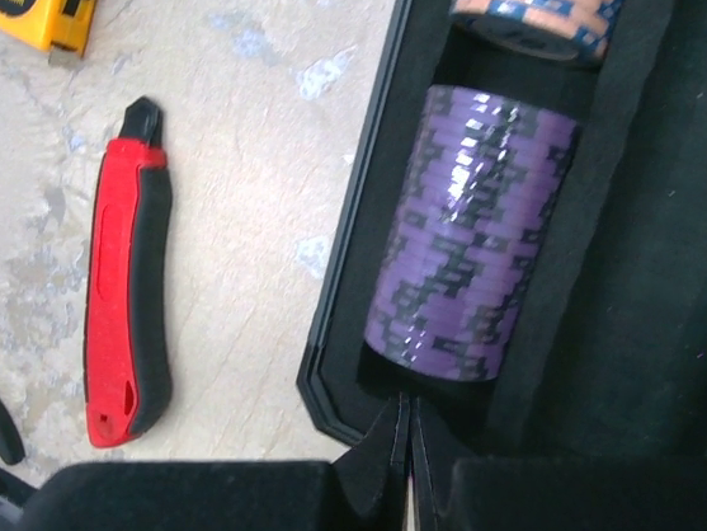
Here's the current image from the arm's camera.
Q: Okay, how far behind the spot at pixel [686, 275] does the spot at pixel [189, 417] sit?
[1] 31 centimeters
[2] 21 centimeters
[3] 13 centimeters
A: [3] 13 centimeters
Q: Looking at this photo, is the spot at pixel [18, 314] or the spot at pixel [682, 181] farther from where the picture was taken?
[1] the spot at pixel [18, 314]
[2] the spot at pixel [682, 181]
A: [1] the spot at pixel [18, 314]
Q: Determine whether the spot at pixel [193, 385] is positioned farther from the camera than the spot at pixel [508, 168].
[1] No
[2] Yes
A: [2] Yes
